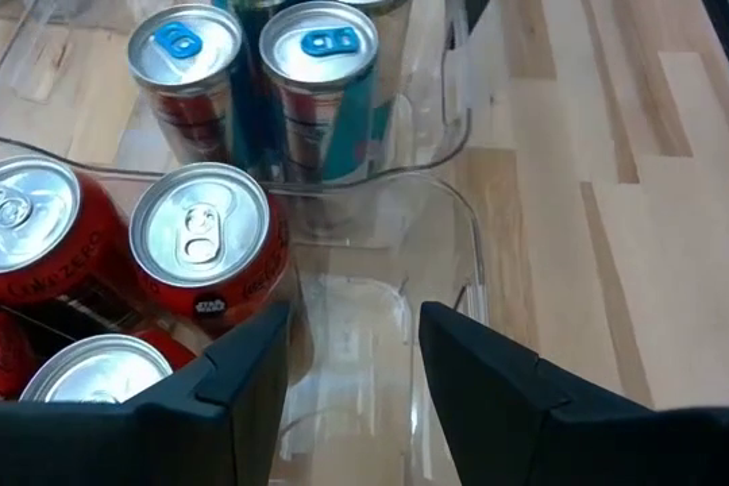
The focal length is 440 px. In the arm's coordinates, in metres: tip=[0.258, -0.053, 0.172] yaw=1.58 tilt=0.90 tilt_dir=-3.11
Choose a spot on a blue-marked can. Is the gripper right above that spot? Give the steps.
Blue-marked can: pixel (319, 38)
Going straight down, the gripper lands at: (343, 430)
Offset right in the picture ≈ -0.009 m
Offset up in the picture ≈ 0.137 m
Picture right, in the arm's axes = (cos(yaw), sin(yaw)) = (cos(1.58), sin(1.58)) = (-0.009, 1.000)
Picture up, in the arm's axes = (-sin(yaw), cos(yaw)) = (-1.000, -0.009)
Move = offset right · picture right + offset up · picture up = -0.009 · (-0.009, 1.000) + 0.137 · (-1.000, -0.009) = (-0.137, -0.010) m
Goal = tip + move = (0.258, -0.053) + (-0.137, -0.010) = (0.121, -0.063) m
Length of the move = √((-0.137)² + (-0.010)²) = 0.137 m
Lined up (within 0.02 m)? 0.137 ≥ 0.02, so no
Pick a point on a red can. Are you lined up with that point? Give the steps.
Red can: pixel (34, 240)
Going straight down, the gripper lands at: (343, 430)
Offset right in the picture ≈ -0.120 m
Offset up in the picture ≈ 0.048 m
Picture right, in the arm's axes = (cos(yaw), sin(yaw)) = (cos(1.58), sin(1.58)) = (-0.009, 1.000)
Picture up, in the arm's axes = (-sin(yaw), cos(yaw)) = (-1.000, -0.009)
Move = offset right · picture right + offset up · picture up = -0.120 · (-0.009, 1.000) + 0.048 · (-1.000, -0.009) = (-0.047, -0.120) m
Goal = tip + move = (0.258, -0.053) + (-0.047, -0.120) = (0.211, -0.173) m
Length of the move = √((-0.047)² + (-0.120)²) = 0.129 m
Lined up (within 0.02 m)? 0.129 ≥ 0.02, so no
